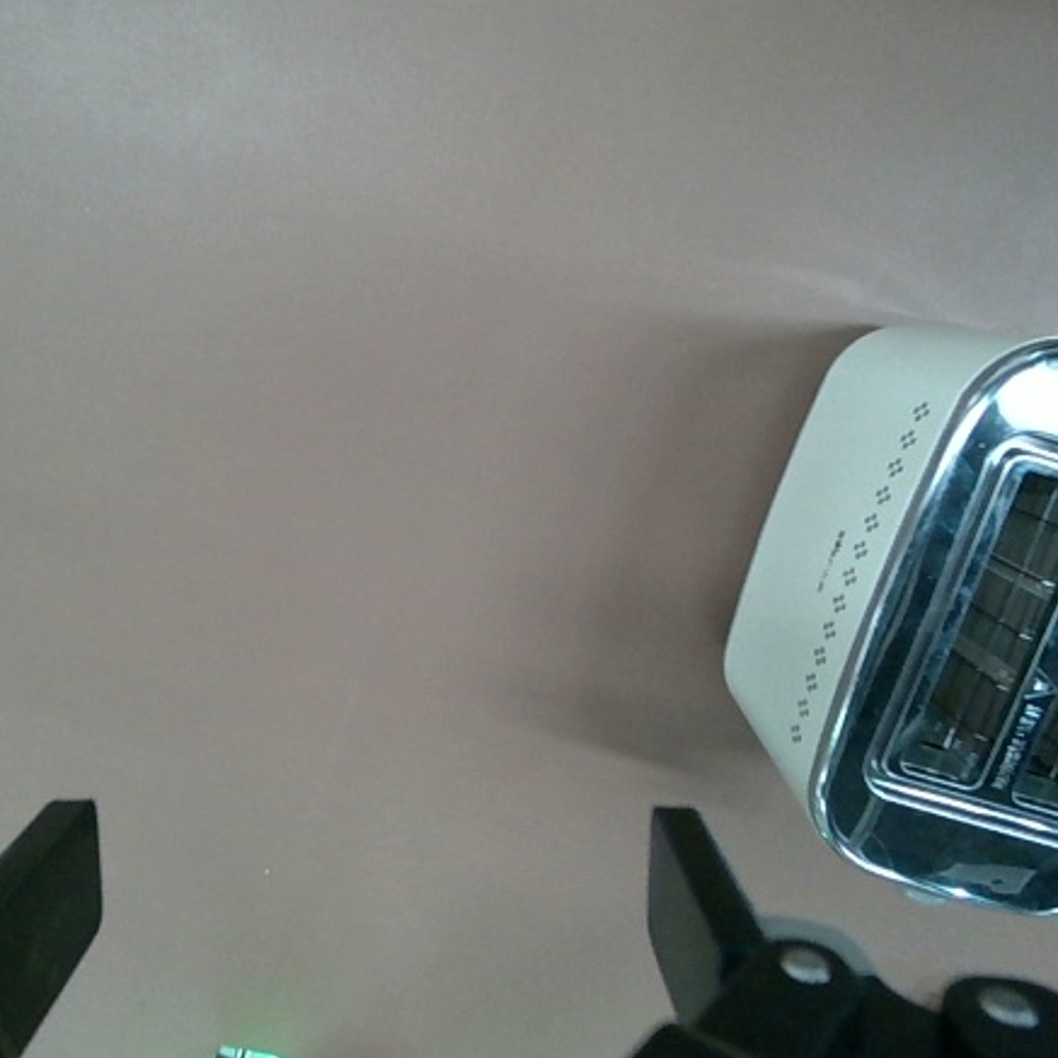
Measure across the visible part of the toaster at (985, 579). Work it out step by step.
Real size: about 24.7 cm
Edge pixels: (931, 891), (1028, 340)
Apparent size = sqrt((1028 - 931)^2 + (891 - 340)^2) = 559 px
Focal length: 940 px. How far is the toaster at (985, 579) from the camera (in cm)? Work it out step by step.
Distance = focal length * real size / apparent size = 940 * 24.7 / 559 = 41.5 cm
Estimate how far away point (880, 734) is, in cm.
40.5
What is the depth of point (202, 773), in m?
0.613
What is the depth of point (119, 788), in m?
0.617
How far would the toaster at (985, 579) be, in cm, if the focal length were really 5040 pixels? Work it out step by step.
Distance = focal length * real size / apparent size = 5040 * 24.7 / 559 = 222.7 cm
